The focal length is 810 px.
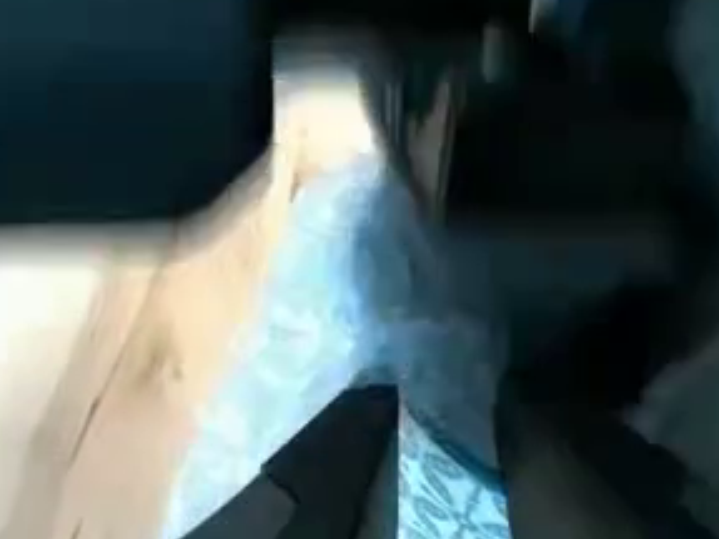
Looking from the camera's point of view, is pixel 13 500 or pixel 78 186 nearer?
pixel 78 186

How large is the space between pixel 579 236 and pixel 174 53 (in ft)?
0.17

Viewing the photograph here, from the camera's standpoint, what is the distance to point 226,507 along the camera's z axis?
6.7cm

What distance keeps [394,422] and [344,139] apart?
7.72 inches

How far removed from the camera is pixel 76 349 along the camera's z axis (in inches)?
8.92

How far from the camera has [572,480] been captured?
0.07 meters

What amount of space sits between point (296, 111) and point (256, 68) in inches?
8.25

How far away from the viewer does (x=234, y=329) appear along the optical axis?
233 millimetres

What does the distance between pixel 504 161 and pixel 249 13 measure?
36 millimetres

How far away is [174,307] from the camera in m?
0.24

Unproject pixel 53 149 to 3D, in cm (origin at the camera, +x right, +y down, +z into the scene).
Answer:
(-2.7, -1.1, 7.3)

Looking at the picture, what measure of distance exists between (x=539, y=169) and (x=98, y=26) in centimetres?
5.1

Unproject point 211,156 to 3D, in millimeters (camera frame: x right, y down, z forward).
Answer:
(-14, -11, 77)

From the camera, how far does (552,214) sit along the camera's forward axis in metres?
0.10

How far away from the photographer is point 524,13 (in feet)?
0.29

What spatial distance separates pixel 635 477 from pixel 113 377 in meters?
0.18

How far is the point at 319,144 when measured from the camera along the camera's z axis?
0.894ft

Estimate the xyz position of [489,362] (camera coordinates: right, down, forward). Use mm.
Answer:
(18, 13, 114)

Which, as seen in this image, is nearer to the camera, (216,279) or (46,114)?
(46,114)

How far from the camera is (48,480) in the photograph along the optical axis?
0.21 meters
